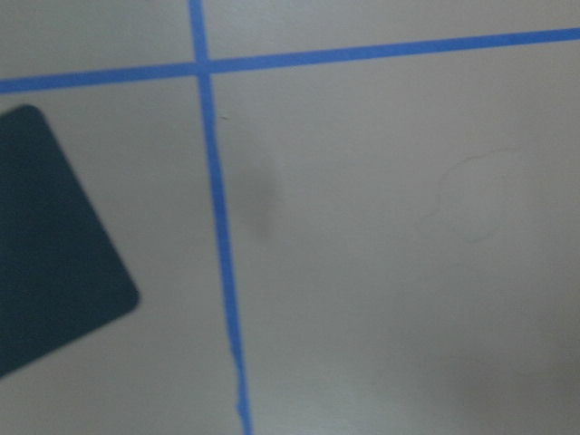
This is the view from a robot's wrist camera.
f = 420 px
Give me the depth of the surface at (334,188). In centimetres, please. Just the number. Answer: 32.2
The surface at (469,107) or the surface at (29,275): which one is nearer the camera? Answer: surface at (29,275)
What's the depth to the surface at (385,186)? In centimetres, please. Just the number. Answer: 32.8
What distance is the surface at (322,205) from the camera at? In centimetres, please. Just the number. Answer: 32.1
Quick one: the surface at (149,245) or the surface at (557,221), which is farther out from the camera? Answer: surface at (557,221)
